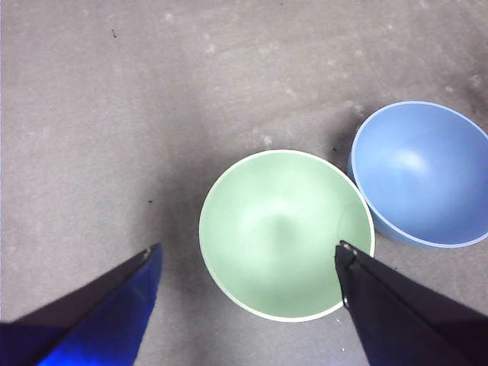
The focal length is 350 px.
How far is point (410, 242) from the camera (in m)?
0.310
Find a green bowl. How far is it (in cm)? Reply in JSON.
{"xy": [286, 232], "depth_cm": 36.4}
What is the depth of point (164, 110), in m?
0.434
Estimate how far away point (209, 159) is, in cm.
40.9
